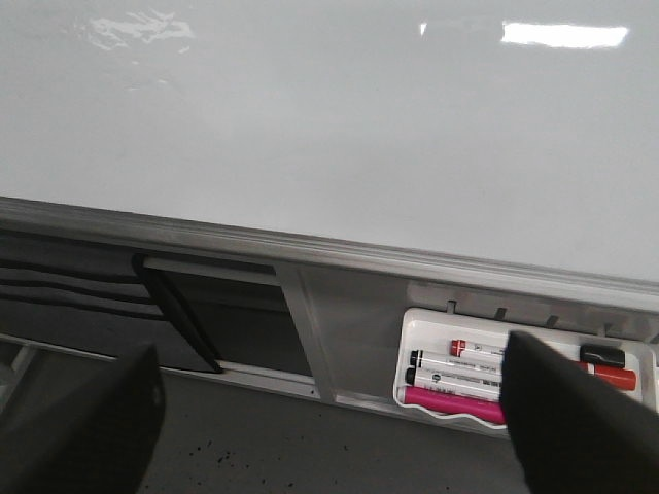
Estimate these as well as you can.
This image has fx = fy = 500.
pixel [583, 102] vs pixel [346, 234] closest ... Pixel [583, 102]
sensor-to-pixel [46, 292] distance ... 56.2 centimetres
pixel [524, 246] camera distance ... 29.3 centimetres
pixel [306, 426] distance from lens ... 107.8 centimetres
